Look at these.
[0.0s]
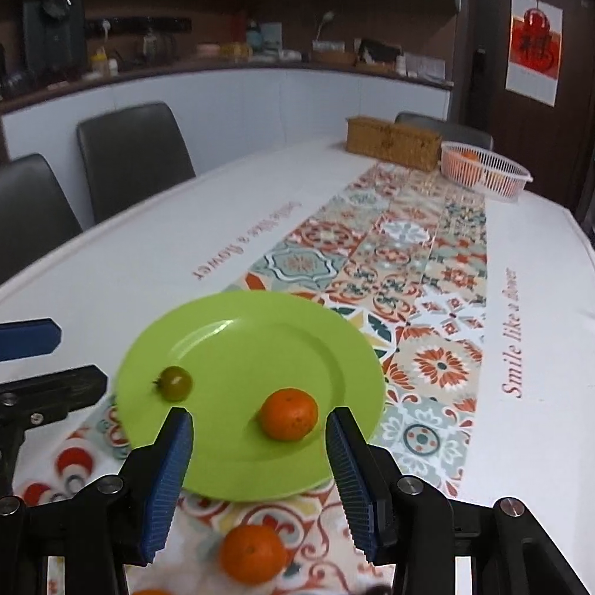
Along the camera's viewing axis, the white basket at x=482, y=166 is 27 inches out.
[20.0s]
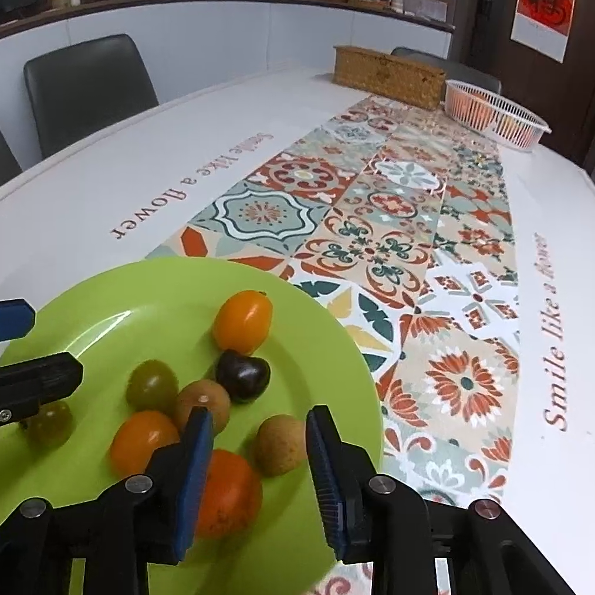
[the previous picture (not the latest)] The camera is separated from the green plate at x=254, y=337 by 14 inches.
